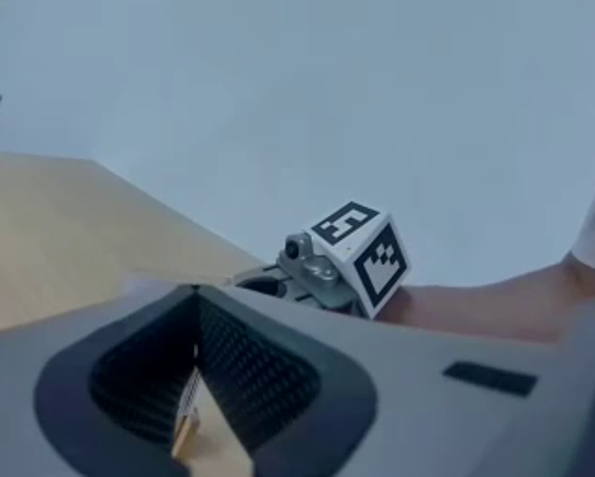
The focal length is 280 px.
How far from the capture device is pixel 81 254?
1.401 feet

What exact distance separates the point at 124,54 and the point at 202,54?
37.9 centimetres

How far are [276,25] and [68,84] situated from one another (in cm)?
100.6

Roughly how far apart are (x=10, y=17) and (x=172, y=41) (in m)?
1.588

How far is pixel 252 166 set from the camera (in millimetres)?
821

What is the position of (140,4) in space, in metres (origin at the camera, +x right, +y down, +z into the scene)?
(-0.568, -0.920, 0.734)

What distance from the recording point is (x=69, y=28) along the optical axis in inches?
31.01

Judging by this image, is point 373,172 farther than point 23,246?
Yes

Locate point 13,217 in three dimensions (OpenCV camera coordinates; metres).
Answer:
(-0.524, 0.001, 0.367)

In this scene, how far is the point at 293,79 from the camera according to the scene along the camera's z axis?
0.750m

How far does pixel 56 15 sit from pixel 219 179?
4.418 ft

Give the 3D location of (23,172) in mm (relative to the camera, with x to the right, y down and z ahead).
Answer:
(-714, -128, 504)

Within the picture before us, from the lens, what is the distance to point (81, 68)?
2.709 ft

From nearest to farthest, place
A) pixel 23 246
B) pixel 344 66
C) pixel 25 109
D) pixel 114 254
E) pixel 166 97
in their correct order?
pixel 23 246 < pixel 114 254 < pixel 344 66 < pixel 166 97 < pixel 25 109

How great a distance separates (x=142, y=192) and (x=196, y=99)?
384mm

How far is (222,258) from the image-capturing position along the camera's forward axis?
76.2cm

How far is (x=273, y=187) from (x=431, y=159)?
1.439ft

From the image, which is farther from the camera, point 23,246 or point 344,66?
point 344,66

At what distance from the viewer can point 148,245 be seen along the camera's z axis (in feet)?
1.979

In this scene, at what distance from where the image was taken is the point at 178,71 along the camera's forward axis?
783 mm

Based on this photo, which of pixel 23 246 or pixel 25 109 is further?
pixel 25 109

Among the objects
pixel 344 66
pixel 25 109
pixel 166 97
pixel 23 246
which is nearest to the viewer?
pixel 23 246

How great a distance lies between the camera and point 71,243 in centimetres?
43.2
